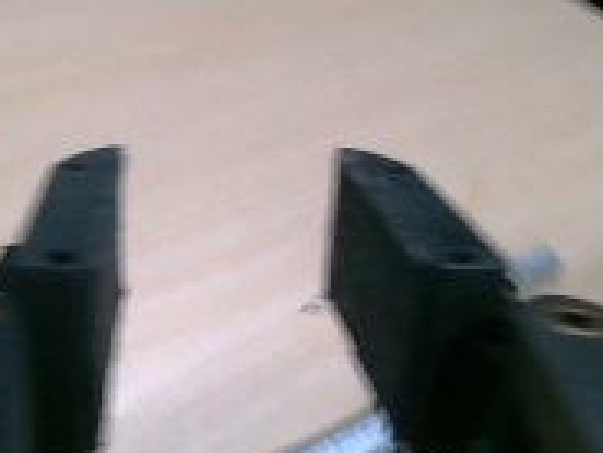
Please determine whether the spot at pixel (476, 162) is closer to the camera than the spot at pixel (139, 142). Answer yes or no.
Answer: No
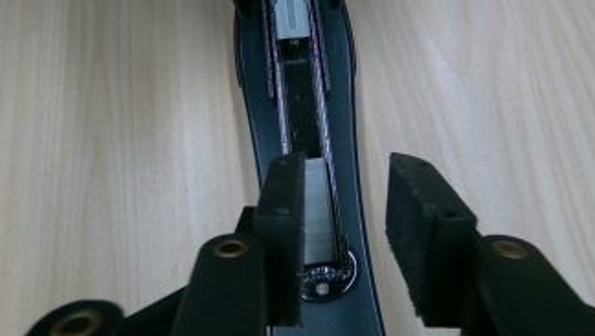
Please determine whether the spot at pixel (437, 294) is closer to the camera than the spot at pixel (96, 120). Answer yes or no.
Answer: Yes
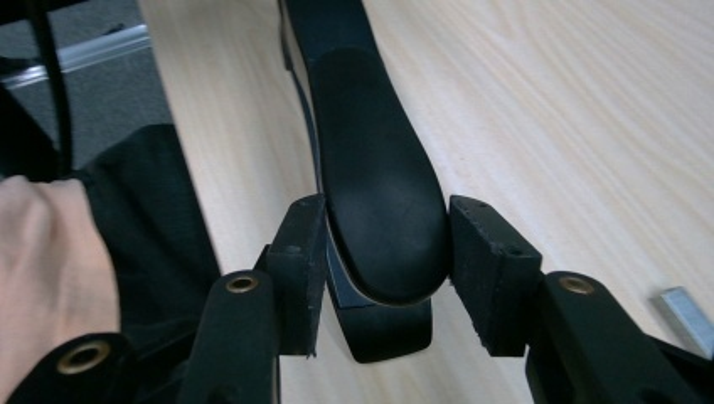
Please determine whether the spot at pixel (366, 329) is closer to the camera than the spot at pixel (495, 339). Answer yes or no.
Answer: No
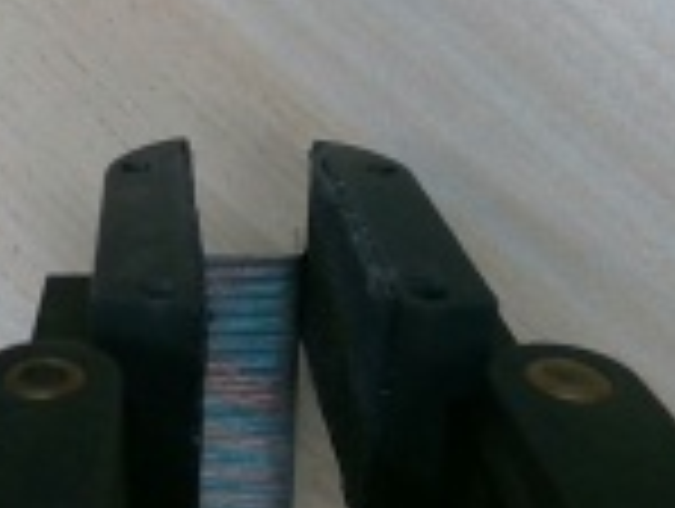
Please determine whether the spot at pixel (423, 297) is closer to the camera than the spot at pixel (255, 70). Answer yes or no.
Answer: Yes
